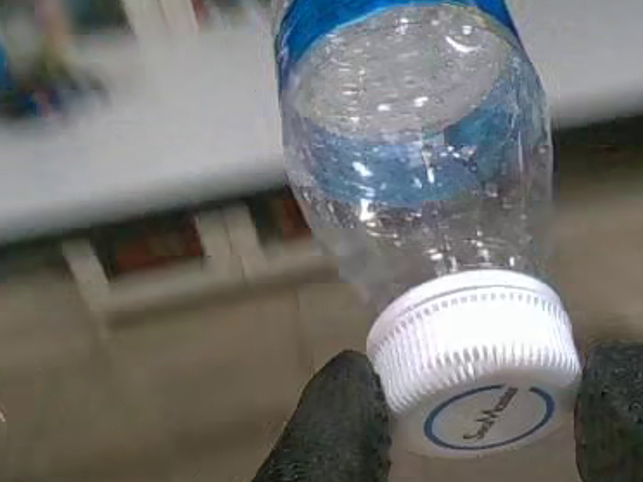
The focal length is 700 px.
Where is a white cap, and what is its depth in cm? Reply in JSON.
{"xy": [474, 355], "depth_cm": 9.1}
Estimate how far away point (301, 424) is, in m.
0.079
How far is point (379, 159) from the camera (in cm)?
12.2
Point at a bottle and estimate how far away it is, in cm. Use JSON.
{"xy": [419, 147], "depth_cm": 12.0}
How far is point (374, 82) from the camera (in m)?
0.124
